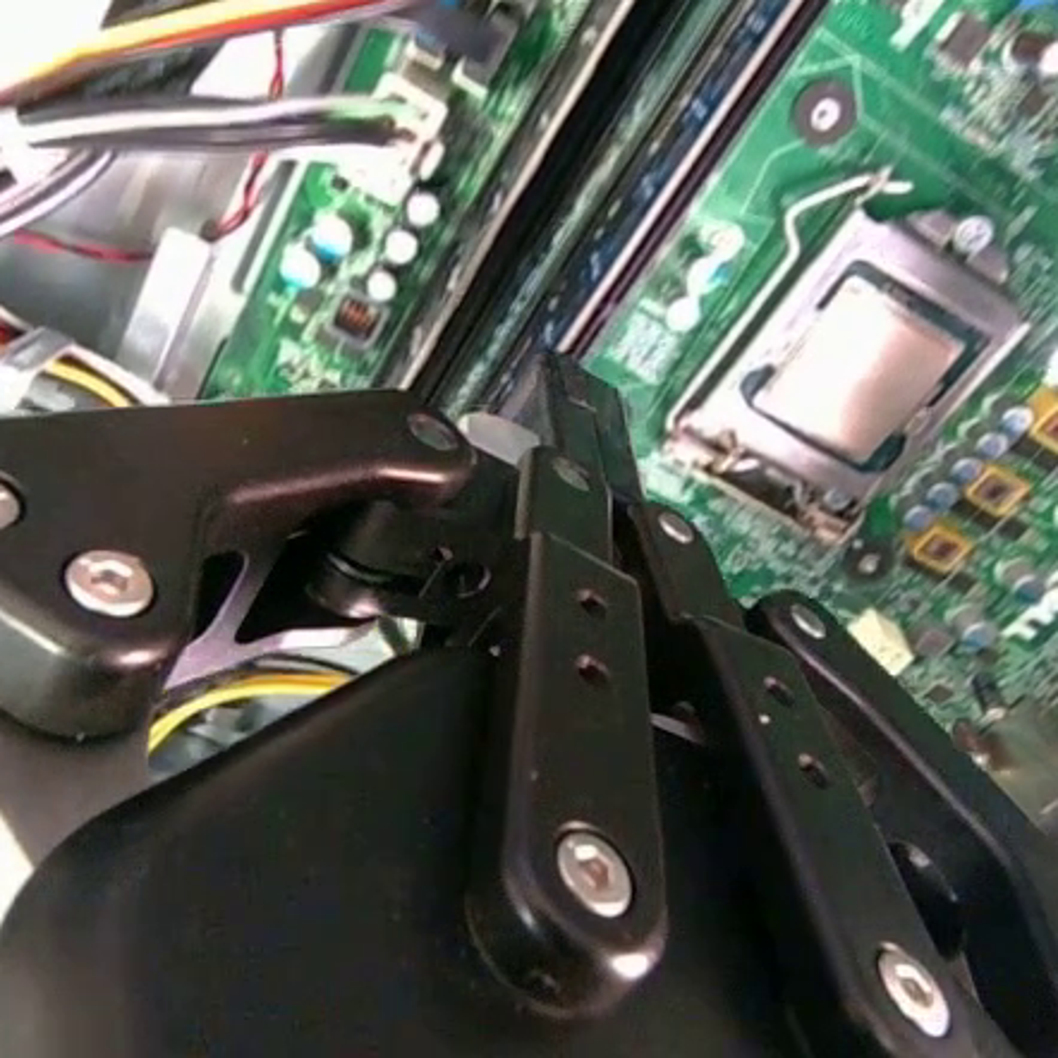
- Judging by the image, how wide do you think the processor socket @ (x=819, y=400) is (cm)?
- The processor socket @ (x=819, y=400): about 6.6 centimeters.
